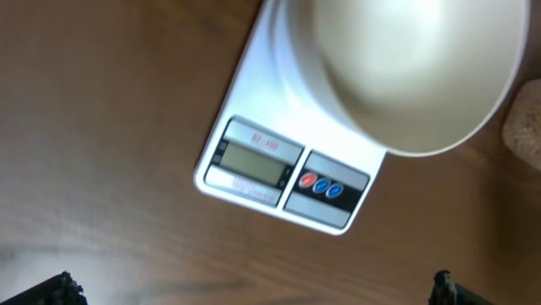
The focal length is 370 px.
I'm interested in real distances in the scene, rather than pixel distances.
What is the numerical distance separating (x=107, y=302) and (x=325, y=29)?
0.26m

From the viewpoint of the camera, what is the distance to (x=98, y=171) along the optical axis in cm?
25.9

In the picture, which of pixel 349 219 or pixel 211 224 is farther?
pixel 349 219

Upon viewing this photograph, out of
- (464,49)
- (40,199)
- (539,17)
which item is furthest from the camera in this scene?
(539,17)

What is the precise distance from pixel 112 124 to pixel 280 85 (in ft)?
0.41

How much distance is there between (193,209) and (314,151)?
108 mm

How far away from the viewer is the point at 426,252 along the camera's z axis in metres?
0.40

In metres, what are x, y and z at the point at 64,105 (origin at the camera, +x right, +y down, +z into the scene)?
(-0.139, -0.032, 0.245)

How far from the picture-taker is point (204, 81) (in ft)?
0.92

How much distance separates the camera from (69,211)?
255 mm

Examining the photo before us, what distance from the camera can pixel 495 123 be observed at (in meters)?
0.41

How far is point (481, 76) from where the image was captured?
0.907ft

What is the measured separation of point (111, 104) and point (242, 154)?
0.10 metres

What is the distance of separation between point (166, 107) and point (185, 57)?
40mm

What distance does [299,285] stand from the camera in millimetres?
341

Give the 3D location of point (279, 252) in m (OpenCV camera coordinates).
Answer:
(0.008, 0.090, 0.328)

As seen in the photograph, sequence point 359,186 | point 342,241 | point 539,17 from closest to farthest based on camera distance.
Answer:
point 359,186 → point 342,241 → point 539,17

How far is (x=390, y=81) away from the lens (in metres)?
0.30

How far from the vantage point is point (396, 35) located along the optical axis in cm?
29.6

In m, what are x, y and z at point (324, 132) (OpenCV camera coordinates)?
(0.044, -0.016, 0.301)

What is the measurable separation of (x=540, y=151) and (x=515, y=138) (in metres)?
0.03

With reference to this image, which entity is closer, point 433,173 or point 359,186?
point 359,186
